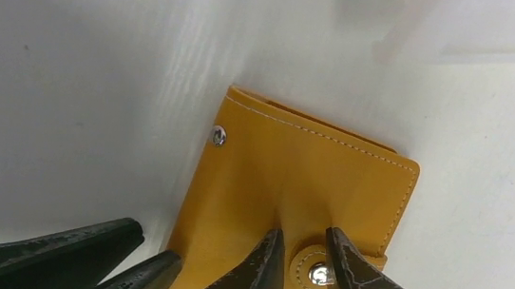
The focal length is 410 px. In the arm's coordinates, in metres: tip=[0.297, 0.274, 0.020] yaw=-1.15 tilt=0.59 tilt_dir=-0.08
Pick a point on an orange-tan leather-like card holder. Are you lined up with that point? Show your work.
Orange-tan leather-like card holder: at (294, 175)
Going straight down, the gripper lands at: (301, 232)
Error right in the picture: about -0.002 m
Error up in the picture: about 0.023 m
Picture right, in the arm's axes = (cos(yaw), sin(yaw)) = (cos(-1.15), sin(-1.15)) = (0.408, -0.913)
Picture up, in the arm's axes = (-sin(yaw), cos(yaw)) = (0.913, 0.408)
Move = error right * picture right + error up * picture up = -0.002 * (0.408, -0.913) + 0.023 * (0.913, 0.408) = (0.020, 0.011) m
New position = tip + move = (0.297, 0.274) + (0.020, 0.011) = (0.317, 0.285) m
Length of the move = sqrt(0.020^2 + 0.011^2) = 0.023 m
Lined up (within 0.02 m)? 0.023 >= 0.02, so no
